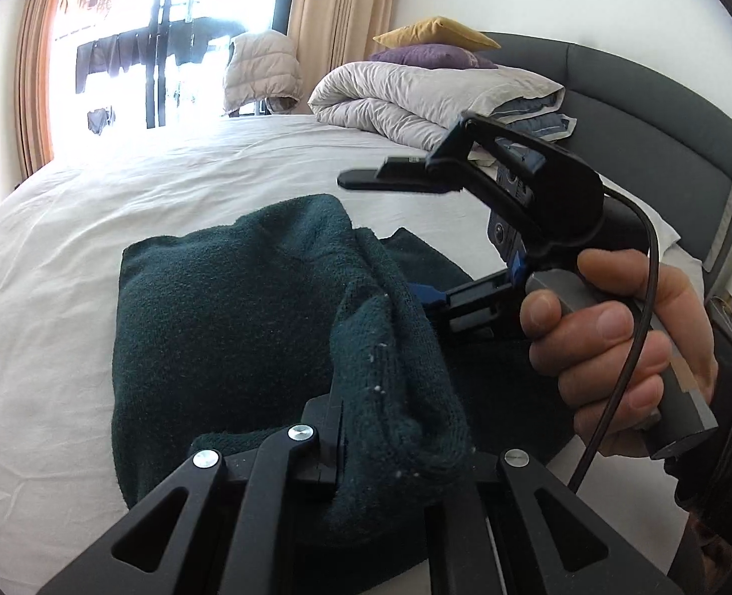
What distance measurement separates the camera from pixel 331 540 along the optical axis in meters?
0.06

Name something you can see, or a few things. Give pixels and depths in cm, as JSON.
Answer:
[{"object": "purple cushion", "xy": [429, 57], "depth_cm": 86.2}, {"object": "white bed", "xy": [118, 189], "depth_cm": 40.6}, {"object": "yellow cushion", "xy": [434, 32], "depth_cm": 86.0}]

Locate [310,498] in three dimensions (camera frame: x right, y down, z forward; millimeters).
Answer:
(-14, 51, 66)

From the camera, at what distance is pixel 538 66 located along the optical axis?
100.4 cm

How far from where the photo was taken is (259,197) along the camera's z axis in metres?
0.41

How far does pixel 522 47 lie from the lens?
101.6 centimetres

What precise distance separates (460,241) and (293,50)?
2.13 metres

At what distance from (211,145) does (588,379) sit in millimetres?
891

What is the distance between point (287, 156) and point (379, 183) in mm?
550

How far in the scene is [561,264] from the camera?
13.9 centimetres

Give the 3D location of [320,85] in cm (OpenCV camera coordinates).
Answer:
(-19.4, -92.5, 111.8)

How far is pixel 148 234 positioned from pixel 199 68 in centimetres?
341.4

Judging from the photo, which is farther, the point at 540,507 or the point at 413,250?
the point at 413,250

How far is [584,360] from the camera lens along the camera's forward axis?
111mm

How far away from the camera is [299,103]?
1861mm

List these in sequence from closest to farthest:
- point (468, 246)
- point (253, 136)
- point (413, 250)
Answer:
point (413, 250), point (468, 246), point (253, 136)

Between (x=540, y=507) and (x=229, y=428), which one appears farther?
(x=229, y=428)

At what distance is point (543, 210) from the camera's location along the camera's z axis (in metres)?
0.13
